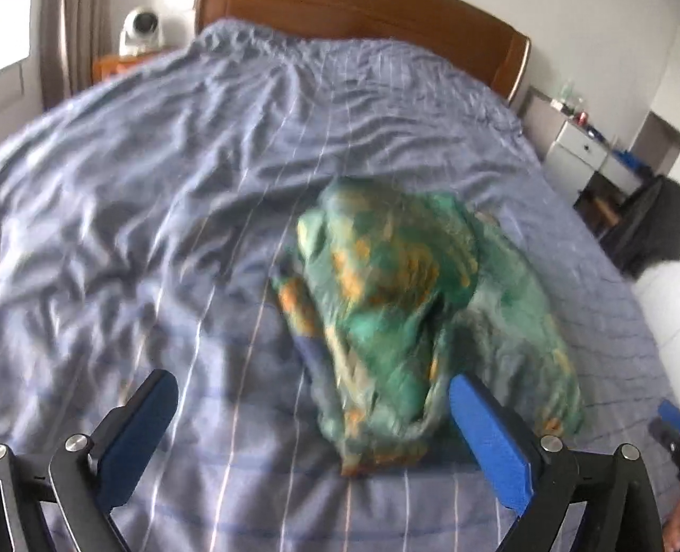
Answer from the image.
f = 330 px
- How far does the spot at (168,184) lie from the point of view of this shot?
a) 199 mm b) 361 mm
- b
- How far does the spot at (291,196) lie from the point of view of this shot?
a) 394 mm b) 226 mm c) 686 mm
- a
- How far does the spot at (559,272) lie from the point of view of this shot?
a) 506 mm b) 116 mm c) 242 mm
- a
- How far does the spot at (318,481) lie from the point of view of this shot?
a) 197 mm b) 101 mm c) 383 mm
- a
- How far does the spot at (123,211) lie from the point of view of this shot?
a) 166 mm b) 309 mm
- b
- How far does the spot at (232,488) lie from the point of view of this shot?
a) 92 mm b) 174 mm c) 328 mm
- b
